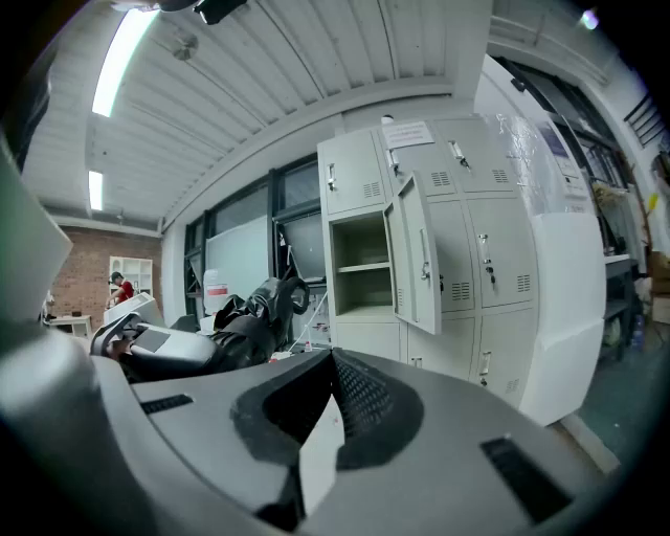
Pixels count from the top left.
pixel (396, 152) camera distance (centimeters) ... 59
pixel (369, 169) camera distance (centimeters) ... 63
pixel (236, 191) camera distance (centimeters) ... 220
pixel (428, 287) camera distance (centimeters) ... 36
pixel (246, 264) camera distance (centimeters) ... 193
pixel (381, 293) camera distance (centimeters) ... 96
